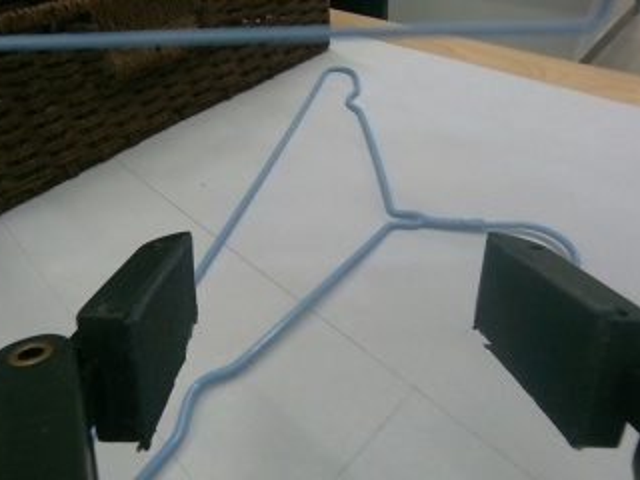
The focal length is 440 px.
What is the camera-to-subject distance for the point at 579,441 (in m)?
0.075

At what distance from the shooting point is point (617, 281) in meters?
0.229

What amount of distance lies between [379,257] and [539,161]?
5.56 inches

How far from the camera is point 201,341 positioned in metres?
0.217

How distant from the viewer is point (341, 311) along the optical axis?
22.5 centimetres

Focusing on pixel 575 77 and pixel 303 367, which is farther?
pixel 575 77

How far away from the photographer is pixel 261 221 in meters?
0.278

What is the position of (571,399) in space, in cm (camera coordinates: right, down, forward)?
(4.3, 2.7, 7.6)

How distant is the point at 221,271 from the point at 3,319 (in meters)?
0.124

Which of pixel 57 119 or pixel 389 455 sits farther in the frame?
pixel 57 119

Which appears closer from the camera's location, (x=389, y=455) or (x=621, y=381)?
(x=621, y=381)

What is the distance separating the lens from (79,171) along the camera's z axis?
1.065 feet

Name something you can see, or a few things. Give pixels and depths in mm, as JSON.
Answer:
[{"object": "basket", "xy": [75, 99], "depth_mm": 301}]

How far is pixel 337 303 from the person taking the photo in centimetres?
22.9

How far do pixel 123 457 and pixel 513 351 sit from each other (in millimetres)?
165

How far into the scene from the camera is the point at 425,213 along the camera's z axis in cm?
27.4

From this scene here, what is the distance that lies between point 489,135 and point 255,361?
0.239m

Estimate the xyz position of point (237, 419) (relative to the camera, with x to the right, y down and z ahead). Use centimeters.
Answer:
(-3.6, 7.8, 18.8)
